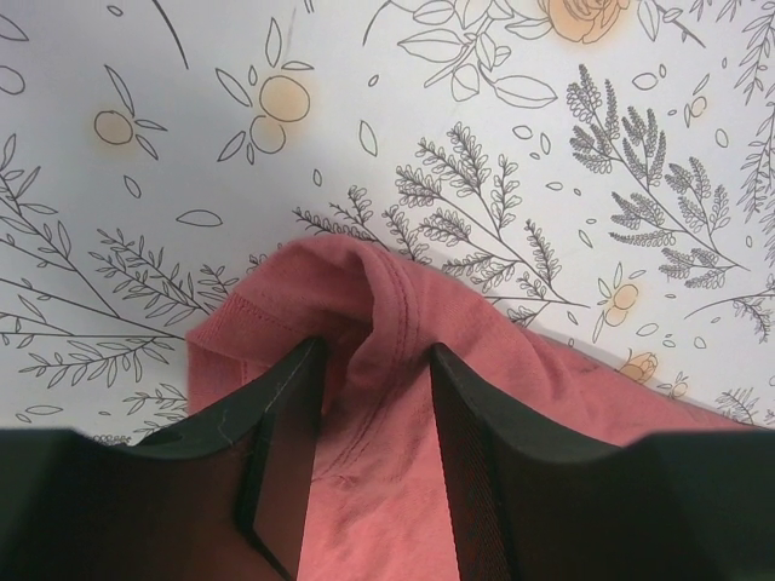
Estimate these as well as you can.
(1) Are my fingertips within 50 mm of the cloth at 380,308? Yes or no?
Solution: yes
